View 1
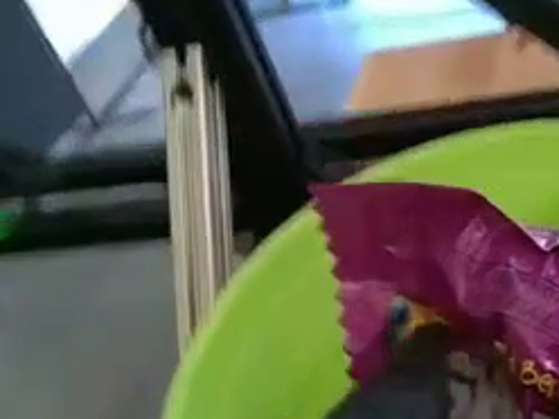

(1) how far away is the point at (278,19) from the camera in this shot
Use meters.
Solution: Approximately 2.88 m.
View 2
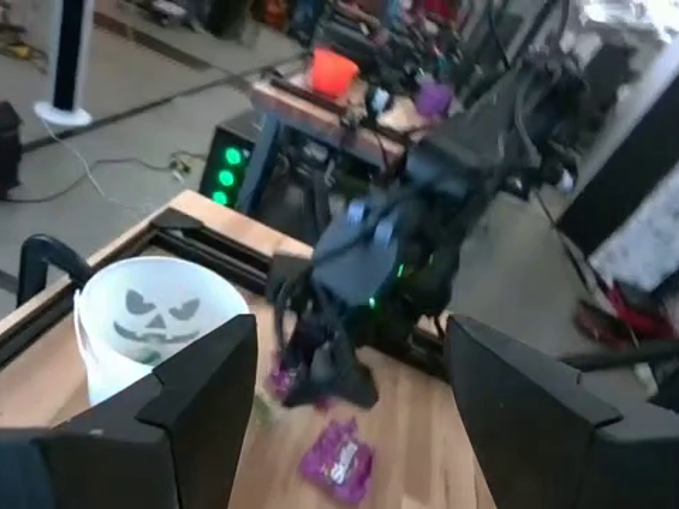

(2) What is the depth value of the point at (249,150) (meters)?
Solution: Approximately 2.08 m.
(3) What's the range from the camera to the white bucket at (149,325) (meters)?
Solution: Approximately 0.42 m.
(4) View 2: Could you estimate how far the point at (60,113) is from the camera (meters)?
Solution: Approximately 2.57 m.
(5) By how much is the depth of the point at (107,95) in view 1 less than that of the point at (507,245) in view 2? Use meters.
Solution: 0.56 m.
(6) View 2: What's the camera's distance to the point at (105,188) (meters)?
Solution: Approximately 2.18 m.
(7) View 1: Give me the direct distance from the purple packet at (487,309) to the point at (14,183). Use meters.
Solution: Approximately 0.45 m.
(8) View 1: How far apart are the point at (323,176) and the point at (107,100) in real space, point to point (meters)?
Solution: Approximately 2.64 m.
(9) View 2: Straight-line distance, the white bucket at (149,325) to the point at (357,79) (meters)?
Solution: Approximately 1.83 m.
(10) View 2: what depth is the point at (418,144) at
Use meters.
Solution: Approximately 0.37 m.
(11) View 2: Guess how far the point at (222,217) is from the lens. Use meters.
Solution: Approximately 0.76 m.
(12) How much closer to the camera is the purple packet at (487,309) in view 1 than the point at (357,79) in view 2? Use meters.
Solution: 1.94 m.
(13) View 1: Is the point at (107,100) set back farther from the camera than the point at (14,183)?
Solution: Yes.
